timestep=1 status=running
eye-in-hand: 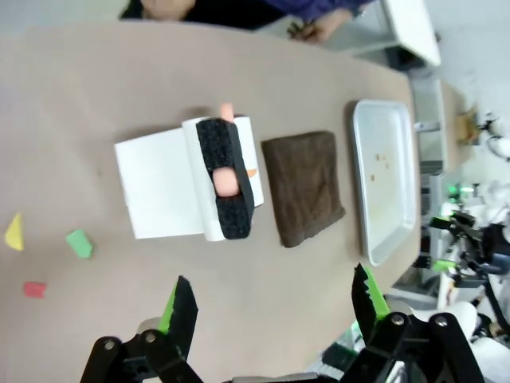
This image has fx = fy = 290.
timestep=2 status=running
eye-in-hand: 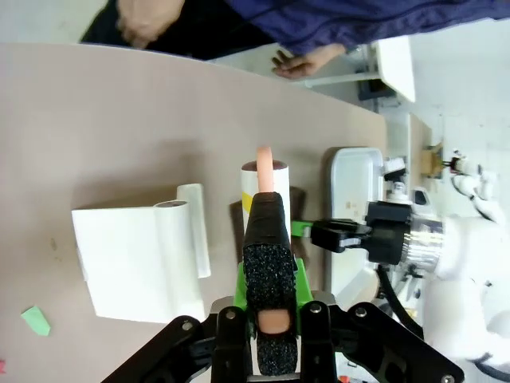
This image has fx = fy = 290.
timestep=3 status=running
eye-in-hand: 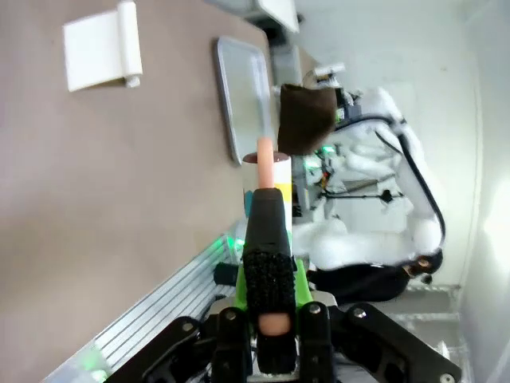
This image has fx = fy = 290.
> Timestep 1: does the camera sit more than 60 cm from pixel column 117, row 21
no
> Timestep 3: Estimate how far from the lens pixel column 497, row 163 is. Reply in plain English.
Pixel column 497, row 163 sits about 237.4 cm away.
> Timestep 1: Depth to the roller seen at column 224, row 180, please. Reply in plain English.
About 18.2 cm.
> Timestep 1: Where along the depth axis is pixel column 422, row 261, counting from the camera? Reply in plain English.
It's about 181.9 cm away.
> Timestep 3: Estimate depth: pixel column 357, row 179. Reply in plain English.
Approximately 292.1 cm.
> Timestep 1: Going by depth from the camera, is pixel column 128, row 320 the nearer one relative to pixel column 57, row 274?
no
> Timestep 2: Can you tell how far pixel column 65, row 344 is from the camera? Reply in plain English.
It's 20.4 cm away.
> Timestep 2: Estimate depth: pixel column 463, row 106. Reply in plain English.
Close to 274.1 cm.
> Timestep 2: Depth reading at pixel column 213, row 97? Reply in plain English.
Approximately 31.6 cm.
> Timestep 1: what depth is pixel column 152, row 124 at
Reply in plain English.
That's 29.2 cm.
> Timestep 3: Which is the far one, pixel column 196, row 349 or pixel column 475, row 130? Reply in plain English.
Pixel column 475, row 130 is the more distant one.
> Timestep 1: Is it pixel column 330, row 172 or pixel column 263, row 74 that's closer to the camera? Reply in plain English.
Pixel column 263, row 74 is closer to the camera.
